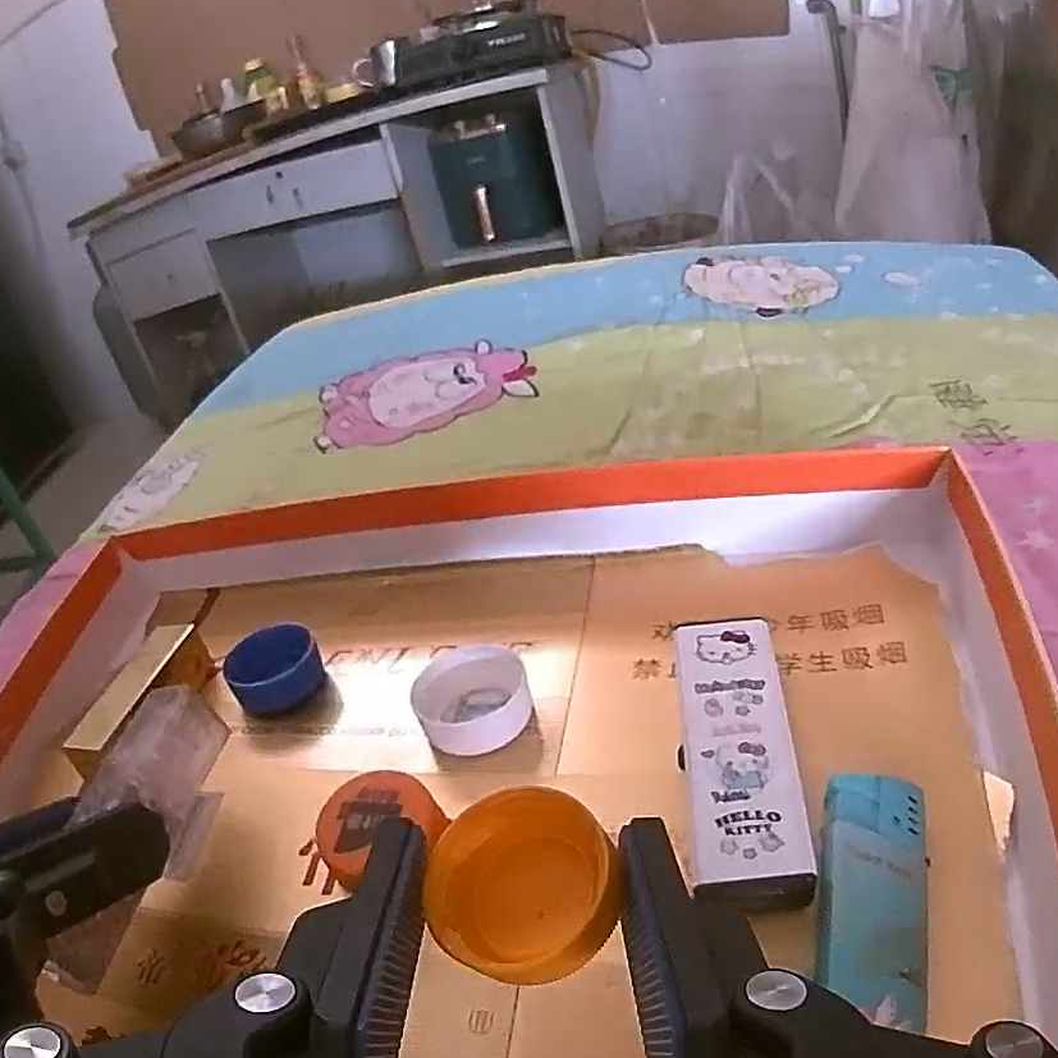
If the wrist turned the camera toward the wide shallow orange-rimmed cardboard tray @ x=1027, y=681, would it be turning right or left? right
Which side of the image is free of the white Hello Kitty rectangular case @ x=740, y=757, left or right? left
